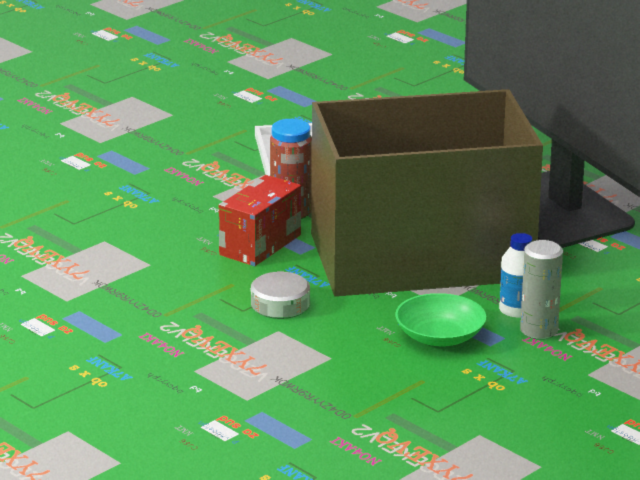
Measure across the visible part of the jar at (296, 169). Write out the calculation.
Real size ≈ 6.3 cm
Edges: (270, 169), (311, 169)
Size in the image = 311 - 270 = 41 px
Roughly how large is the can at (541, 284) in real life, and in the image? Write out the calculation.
Real size ≈ 14.1 cm
Edges: (538, 339), (544, 240)
Size in the image = √((544 - 538)² + (339 - 240)²) = 99 px
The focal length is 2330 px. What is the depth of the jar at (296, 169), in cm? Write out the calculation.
Distance = focal length × real size / size in the image = 2330 × 6.3 / 41 = 358.0 cm
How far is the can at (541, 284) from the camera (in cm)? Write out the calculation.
Distance = focal length × real size / size in the image = 2330 × 14.1 / 99 = 331.8 cm
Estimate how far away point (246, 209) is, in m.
3.42
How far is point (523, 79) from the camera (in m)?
3.60
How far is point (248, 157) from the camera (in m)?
3.78
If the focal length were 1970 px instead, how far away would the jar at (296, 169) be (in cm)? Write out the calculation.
Distance = focal length × real size / size in the image = 1970 × 6.3 / 41 = 302.7 cm
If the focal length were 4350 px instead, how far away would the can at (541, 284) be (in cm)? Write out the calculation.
Distance = focal length × real size / size in the image = 4350 × 14.1 / 99 = 619.5 cm
